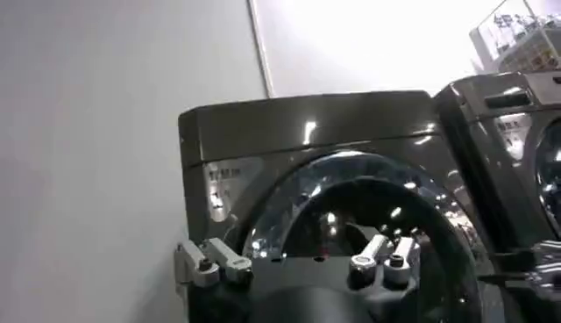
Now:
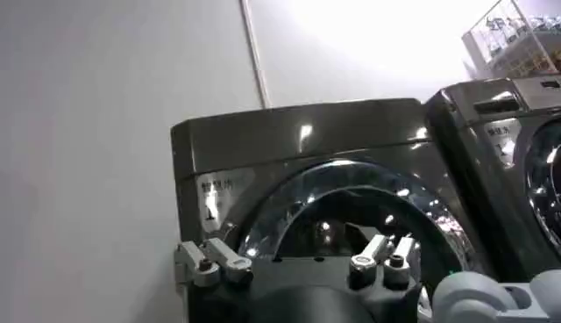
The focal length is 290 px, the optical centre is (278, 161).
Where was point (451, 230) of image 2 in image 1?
[459, 225]
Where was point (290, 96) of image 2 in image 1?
[295, 90]
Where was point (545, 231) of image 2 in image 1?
[555, 228]
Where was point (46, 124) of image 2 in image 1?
[50, 114]
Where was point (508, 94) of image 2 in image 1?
[519, 88]
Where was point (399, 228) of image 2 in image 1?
[407, 221]
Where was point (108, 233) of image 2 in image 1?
[111, 223]
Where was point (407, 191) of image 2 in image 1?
[414, 184]
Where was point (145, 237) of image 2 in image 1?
[148, 228]
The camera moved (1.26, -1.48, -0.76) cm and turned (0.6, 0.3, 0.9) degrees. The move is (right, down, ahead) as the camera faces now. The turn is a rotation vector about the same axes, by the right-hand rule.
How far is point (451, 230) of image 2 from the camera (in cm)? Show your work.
Same point in image 1: (459, 225)
Lens distortion: small
With the camera's turn undone = (459, 225) rotated by (-0.6, -0.3, -0.9) degrees = (458, 225)
Shift in x = 458 − 451 = 7 px, too small to triangulate
Depth ≈ 62.2 cm
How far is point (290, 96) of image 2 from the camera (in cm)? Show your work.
Same point in image 1: (295, 90)
Lens distortion: small
With the camera's turn undone = (295, 90) rotated by (-0.6, -0.3, -0.9) degrees = (292, 93)
Shift in y = 93 − 96 = -3 px, too small to triangulate
Depth ≈ 170.4 cm
